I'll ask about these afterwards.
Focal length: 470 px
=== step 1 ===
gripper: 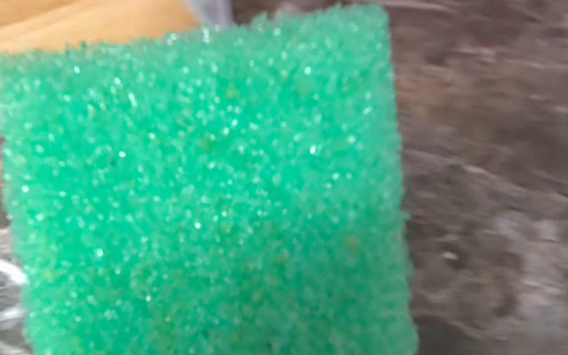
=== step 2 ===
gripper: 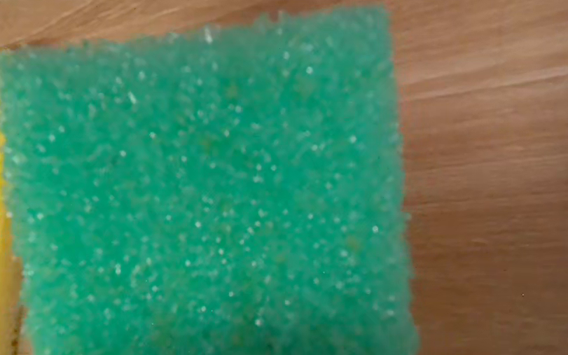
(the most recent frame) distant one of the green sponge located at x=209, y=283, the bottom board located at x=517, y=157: The bottom board
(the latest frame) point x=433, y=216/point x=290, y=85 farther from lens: Point x=433, y=216
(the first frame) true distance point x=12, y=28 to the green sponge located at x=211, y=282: 160 mm
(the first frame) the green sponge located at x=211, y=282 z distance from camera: 73 mm
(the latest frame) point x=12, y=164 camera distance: 72 mm
